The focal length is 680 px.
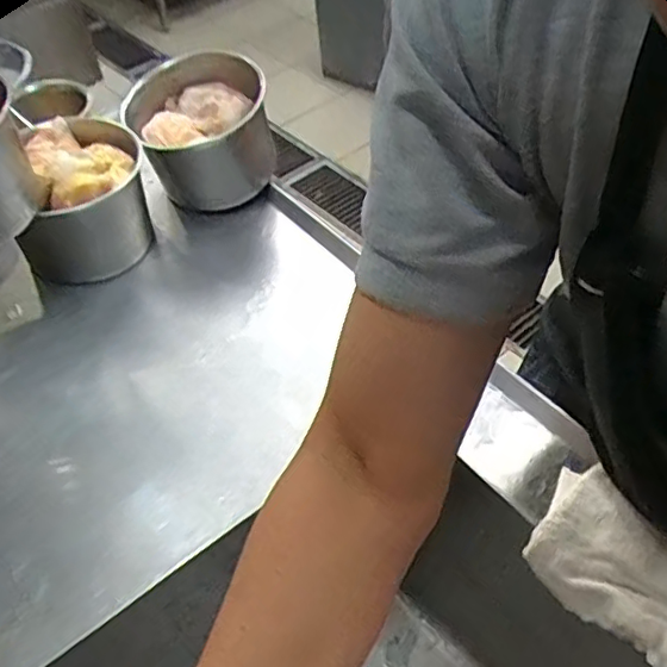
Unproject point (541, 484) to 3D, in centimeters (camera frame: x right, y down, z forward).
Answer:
(16.0, 11.6, 52.4)

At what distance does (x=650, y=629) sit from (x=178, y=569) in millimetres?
330

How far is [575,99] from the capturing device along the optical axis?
23.9 centimetres

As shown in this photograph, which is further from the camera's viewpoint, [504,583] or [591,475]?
[504,583]

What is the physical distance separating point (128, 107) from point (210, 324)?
268 millimetres

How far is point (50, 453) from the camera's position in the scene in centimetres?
55.9

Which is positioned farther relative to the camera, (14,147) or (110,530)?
(14,147)

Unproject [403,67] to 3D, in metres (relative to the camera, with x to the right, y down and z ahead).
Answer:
(0.029, -0.111, 0.283)

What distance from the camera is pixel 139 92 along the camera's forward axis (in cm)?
73.8

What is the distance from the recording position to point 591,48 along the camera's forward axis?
0.229 m

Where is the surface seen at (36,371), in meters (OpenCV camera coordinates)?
(-0.264, 0.033, 0.603)

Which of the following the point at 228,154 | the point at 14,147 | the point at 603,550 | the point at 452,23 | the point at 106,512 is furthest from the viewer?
the point at 228,154

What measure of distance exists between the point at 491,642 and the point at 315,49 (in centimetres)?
250.0

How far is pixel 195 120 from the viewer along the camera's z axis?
75.0 cm

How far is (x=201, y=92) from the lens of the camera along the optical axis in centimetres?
76.2

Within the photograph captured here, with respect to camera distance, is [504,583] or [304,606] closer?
[304,606]

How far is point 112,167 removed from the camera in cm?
65.5

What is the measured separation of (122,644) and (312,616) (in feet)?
0.895

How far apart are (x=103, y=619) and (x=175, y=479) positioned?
113mm

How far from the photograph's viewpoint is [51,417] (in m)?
0.576

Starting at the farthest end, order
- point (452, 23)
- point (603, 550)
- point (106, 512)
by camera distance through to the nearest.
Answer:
point (106, 512)
point (603, 550)
point (452, 23)

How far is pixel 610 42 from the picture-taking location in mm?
226

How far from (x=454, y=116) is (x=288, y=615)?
0.230m
